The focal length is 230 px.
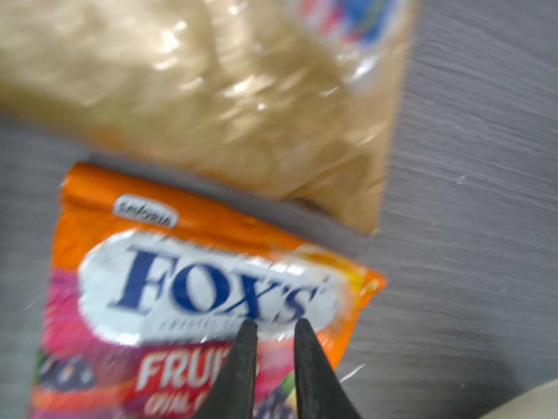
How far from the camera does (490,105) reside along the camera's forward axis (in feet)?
0.425

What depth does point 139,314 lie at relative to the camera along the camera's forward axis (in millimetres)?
79

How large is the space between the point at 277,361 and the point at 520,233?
161 mm

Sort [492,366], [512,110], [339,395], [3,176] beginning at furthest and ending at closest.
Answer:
[492,366] > [512,110] > [3,176] > [339,395]

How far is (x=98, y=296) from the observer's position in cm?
7.6

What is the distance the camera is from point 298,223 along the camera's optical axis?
11.7 centimetres

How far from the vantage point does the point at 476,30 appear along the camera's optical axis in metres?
0.122

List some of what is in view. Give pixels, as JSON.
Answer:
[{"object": "gold packet", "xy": [201, 80]}]

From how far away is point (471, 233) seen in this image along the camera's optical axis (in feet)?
0.454

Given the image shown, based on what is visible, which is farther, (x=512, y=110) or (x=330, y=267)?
(x=512, y=110)

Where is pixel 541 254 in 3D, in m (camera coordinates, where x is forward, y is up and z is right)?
(0.152, -0.026, 0.163)

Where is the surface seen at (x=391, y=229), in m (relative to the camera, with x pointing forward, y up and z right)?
(0.127, -0.010, 0.060)

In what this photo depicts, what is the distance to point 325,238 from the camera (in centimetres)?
12.1

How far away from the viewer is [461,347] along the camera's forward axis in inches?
5.89

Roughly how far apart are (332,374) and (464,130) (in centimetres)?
13.3

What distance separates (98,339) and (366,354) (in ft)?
0.423

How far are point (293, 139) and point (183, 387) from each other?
8.8 cm
